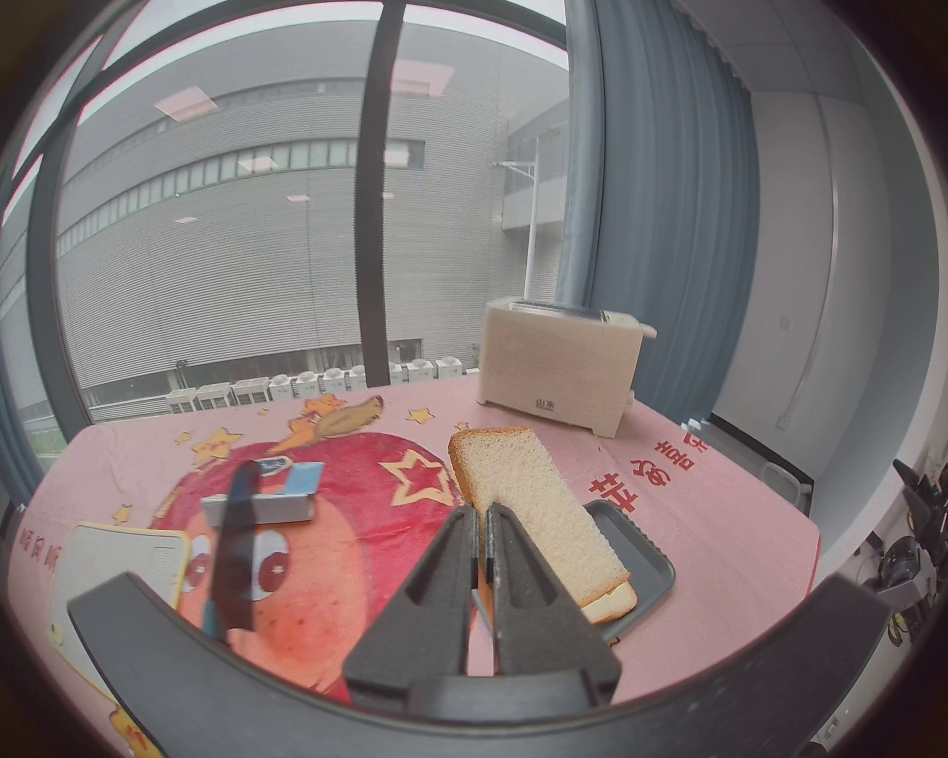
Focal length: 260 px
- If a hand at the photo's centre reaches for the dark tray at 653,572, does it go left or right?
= right
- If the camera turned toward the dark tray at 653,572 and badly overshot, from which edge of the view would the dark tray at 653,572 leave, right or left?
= left
